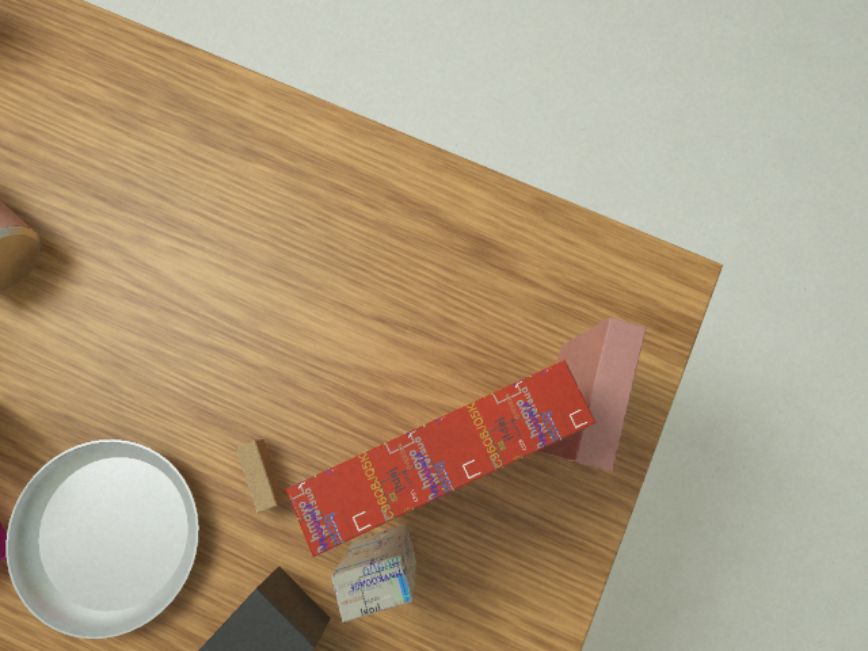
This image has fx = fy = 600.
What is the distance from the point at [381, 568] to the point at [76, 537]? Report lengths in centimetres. 26.3
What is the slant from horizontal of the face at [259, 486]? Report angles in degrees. 0
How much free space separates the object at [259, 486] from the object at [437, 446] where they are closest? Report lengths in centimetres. 5.4
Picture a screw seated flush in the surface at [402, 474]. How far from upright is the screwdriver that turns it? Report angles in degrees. 0
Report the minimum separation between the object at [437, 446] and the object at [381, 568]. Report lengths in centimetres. 2.6
